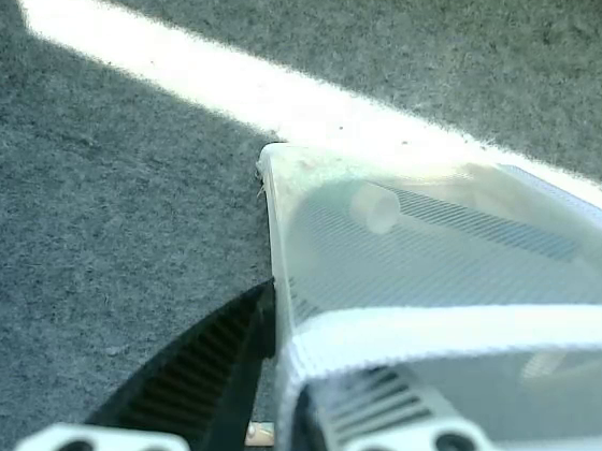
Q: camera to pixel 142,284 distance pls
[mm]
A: around 269 millimetres
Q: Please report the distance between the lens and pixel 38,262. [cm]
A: around 26.1 centimetres
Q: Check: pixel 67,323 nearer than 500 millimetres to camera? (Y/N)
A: Y
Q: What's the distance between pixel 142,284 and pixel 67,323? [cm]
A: around 4.5 centimetres
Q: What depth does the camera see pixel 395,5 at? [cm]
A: around 29.2 centimetres
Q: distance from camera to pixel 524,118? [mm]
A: around 301 millimetres
